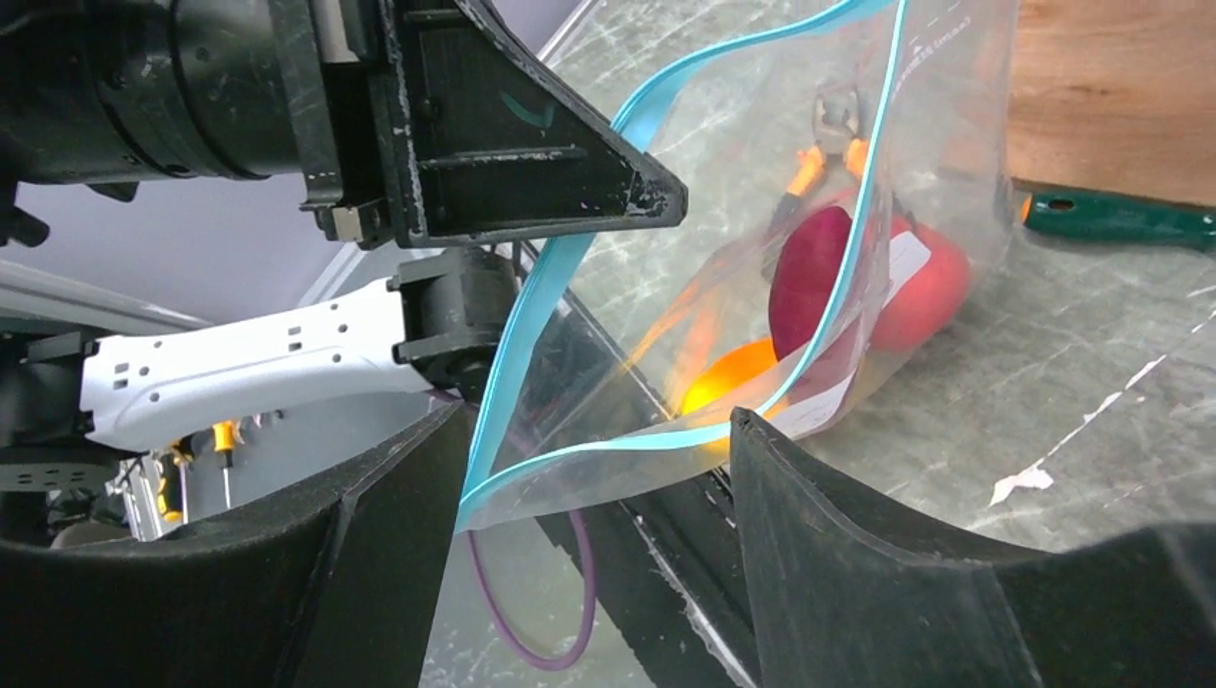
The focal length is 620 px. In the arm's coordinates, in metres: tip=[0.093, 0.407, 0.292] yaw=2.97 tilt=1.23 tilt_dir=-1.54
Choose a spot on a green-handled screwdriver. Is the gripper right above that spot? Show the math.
Green-handled screwdriver: at (1087, 215)
Spot straight below the gripper: (837, 489)
Gap right in the picture ≈ 0.149 m
Gap up in the picture ≈ 0.136 m
Picture right, in the arm's axes = (cos(yaw), sin(yaw)) = (cos(2.97), sin(2.97)) = (-0.985, 0.171)
Picture up, in the arm's axes = (-sin(yaw), cos(yaw)) = (-0.171, -0.985)
Move = gap right · picture right + gap up · picture up = 0.149 · (-0.985, 0.171) + 0.136 · (-0.171, -0.985) = (-0.170, -0.108) m
Target = tip + move = (0.093, 0.407) + (-0.170, -0.108) = (-0.077, 0.299) m
Distance to move = √((-0.170)² + (-0.108)²) = 0.201 m
Lined up (within 0.02 m)? 0.201 ≥ 0.02, so no
